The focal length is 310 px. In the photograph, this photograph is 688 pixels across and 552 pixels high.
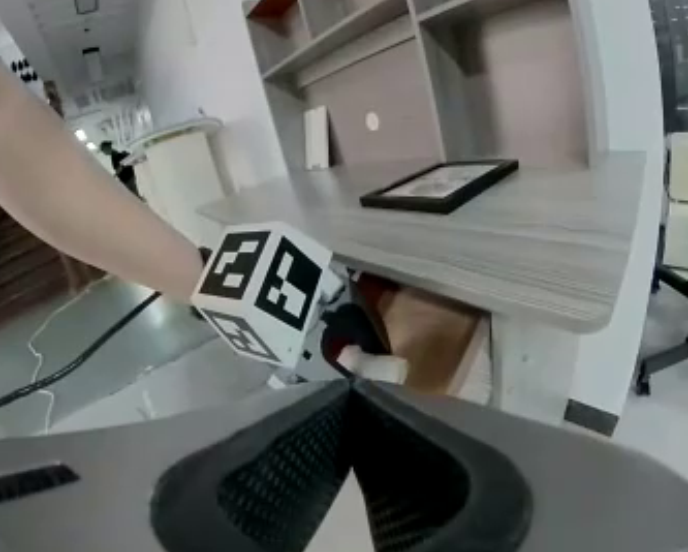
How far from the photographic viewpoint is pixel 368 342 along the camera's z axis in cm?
32.2

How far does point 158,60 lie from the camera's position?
7.322 ft

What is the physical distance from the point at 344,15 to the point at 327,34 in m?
0.152

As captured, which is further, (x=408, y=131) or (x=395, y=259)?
(x=408, y=131)

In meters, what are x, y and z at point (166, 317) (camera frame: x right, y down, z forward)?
(-0.802, 0.204, 1.325)

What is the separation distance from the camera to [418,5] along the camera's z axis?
1.299 ft

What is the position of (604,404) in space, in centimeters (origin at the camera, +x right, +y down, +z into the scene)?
(62.0, 33.3, 60.9)

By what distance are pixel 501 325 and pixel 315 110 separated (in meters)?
0.911

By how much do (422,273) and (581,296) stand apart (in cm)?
11.3

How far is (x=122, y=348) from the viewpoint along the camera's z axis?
115.5cm

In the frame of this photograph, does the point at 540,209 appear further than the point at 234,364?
No

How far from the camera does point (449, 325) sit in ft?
1.152

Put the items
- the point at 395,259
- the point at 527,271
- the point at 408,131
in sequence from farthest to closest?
the point at 408,131 → the point at 395,259 → the point at 527,271

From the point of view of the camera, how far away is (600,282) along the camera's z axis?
0.163 meters

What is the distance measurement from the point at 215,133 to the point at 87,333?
1.333 m

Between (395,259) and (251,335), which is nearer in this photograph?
(251,335)

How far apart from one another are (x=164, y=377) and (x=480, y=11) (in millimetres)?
1249

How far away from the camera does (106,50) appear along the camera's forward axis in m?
2.880

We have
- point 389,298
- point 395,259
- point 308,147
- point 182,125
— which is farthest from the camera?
point 182,125

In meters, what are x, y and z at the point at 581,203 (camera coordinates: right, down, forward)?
(0.240, -0.066, 0.261)

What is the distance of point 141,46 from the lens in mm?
2652

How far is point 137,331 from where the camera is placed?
1.260 meters

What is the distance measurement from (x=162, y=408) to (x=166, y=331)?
470mm
